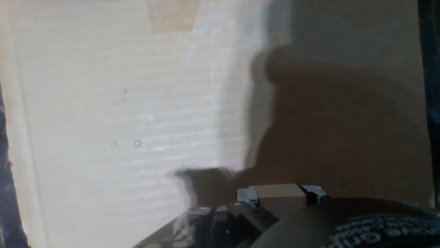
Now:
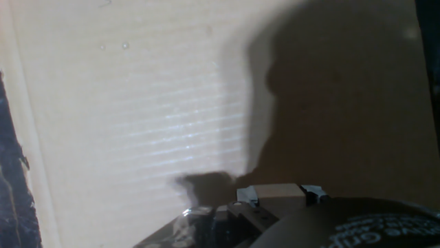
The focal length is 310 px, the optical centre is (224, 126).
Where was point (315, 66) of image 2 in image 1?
[324, 173]
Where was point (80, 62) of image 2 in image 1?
[90, 156]
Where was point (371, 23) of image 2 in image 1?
[382, 134]
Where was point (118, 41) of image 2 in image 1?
[130, 138]
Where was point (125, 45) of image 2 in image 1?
[137, 142]
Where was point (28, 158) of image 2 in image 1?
[33, 247]
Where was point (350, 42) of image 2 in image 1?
[361, 151]
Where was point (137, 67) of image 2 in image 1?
[148, 164]
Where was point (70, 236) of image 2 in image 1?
out of view
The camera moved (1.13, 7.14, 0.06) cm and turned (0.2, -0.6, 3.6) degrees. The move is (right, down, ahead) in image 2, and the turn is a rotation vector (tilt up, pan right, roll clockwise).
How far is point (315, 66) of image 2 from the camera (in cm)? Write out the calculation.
Match in image 1: (324, 173)
Lens distortion: small
Without the rotation = (324, 173) rotated by (-0.2, 0.6, -3.6) degrees = (330, 168)
Shift in y = 168 - 66 = 102 px
Pixels from centre = 168 - 126 = 42 px
Depth = (focal length * move down - pixels from centre * move ahead) / shift = (310 * 7.14 - 42 * 0.06) / 102 = (2213.4 - 2.52) / 102 = 2210.88 / 102 = 21.7 cm
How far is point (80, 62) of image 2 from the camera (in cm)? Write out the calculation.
Match in image 1: (90, 156)
Lens distortion: small
Without the rotation = (90, 156) rotated by (-0.2, 0.6, -3.6) degrees = (96, 165)
Shift in y = 165 - 62 = 103 px
Pixels from centre = 165 - 126 = 39 px
Depth = (focal length * move down - pixels from centre * move ahead) / shift = (310 * 7.14 - 39 * 0.06) / 103 = (2213.4 - 2.34) / 103 = 2211.06 / 103 = 21.5 cm
